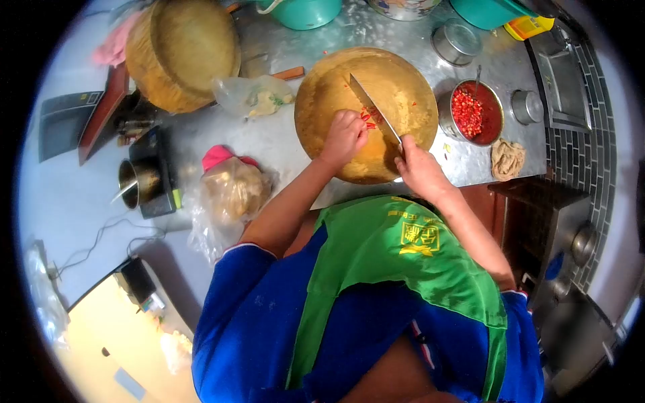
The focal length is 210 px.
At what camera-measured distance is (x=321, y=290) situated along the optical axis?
19.8 centimetres

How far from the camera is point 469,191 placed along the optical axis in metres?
1.36

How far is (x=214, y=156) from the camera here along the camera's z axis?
54.7cm

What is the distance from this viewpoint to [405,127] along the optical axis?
1.526ft

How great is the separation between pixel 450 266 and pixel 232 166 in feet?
1.83

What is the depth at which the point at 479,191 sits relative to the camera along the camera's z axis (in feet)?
4.48

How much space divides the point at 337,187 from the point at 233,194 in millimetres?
306

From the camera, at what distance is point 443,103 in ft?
1.65

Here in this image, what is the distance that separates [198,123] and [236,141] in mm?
186

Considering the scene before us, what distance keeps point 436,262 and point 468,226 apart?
0.15 m

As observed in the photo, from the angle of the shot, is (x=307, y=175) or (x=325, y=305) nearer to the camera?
(x=325, y=305)

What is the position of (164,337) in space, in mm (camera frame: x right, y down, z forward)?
(-1008, 765, 697)

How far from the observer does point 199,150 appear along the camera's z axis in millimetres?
607

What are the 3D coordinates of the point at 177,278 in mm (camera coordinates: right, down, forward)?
(-752, 338, 717)

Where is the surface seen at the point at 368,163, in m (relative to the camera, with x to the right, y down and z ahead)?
(0.079, -0.108, 0.507)

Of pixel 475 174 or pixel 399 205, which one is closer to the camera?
pixel 399 205

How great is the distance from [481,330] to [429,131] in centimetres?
45.8

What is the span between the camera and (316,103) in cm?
47.0

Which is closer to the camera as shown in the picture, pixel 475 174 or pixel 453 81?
pixel 453 81

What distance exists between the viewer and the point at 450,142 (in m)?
0.53

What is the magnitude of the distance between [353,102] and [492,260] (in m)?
0.47

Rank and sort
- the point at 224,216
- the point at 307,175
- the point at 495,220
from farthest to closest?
the point at 495,220
the point at 224,216
the point at 307,175

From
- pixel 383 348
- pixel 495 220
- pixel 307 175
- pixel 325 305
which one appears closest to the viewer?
pixel 383 348
